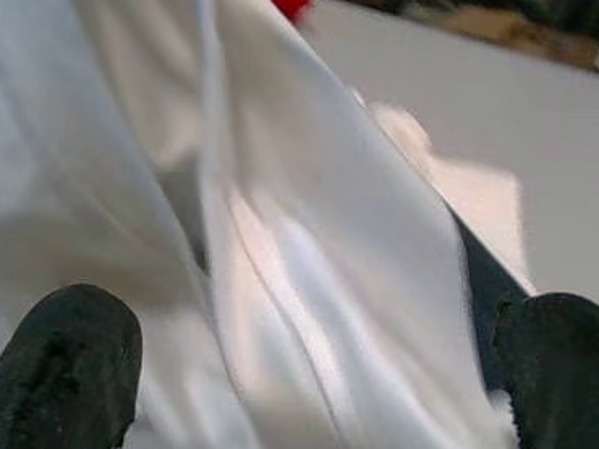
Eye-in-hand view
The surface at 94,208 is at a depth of 17 cm.
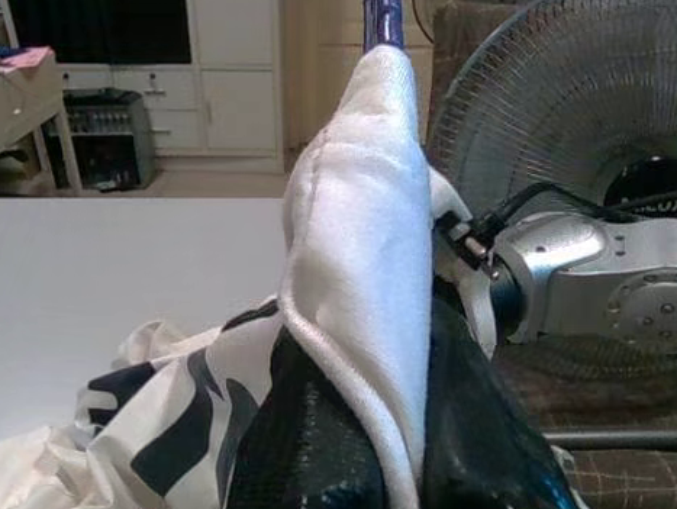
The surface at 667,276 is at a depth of 27 cm.
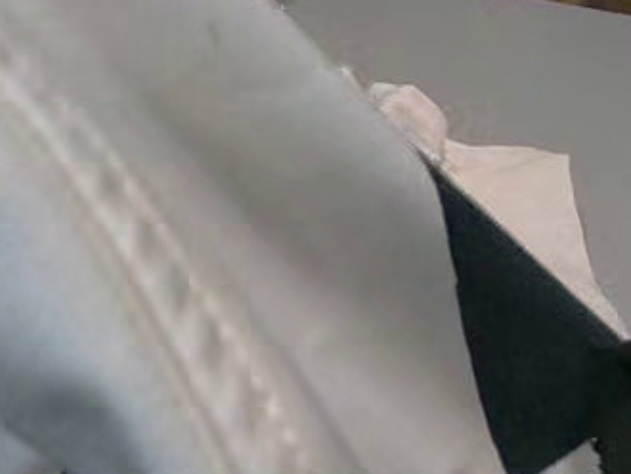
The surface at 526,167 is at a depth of 37 cm.
